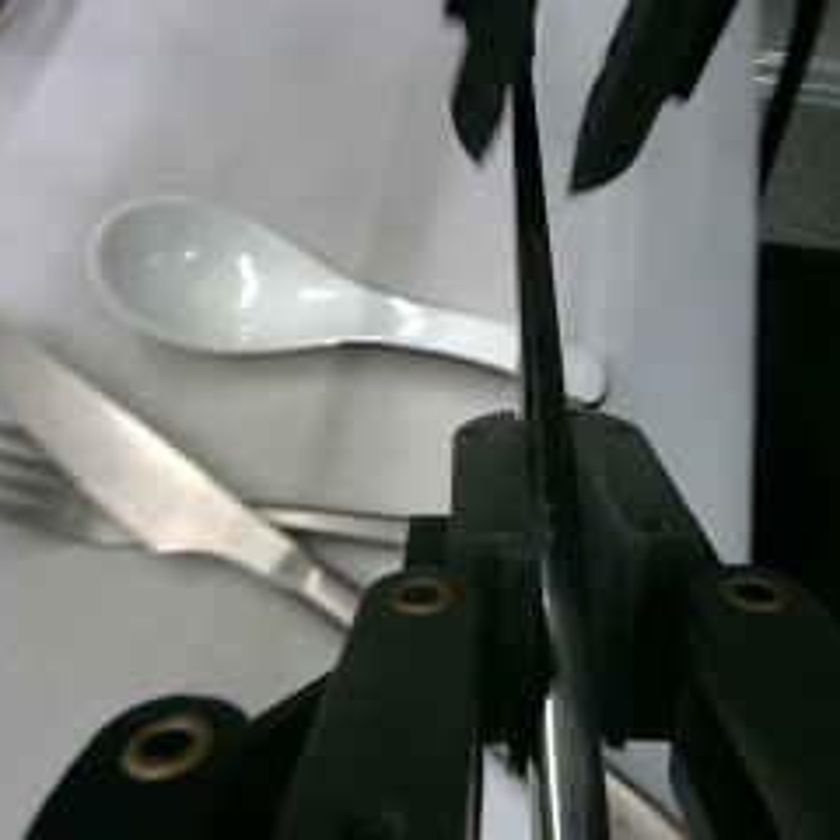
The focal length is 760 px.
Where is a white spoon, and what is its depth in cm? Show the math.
Pixel: (204, 278)
Edges: (92, 240), (441, 356)
Apparent span = √((441 - 92)² + (356 - 240)²) = 368 px
Actual span ≈ 9.2 cm
Distance from the camera = focal length · actual span / apparent span = 760 · 9.2 / 368 = 19.0 cm
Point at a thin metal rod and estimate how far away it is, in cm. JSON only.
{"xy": [568, 754], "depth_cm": 7.3}
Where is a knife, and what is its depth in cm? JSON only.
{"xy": [131, 470], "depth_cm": 17.9}
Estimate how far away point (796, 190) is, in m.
1.044
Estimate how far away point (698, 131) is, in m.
0.242
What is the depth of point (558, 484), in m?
0.093
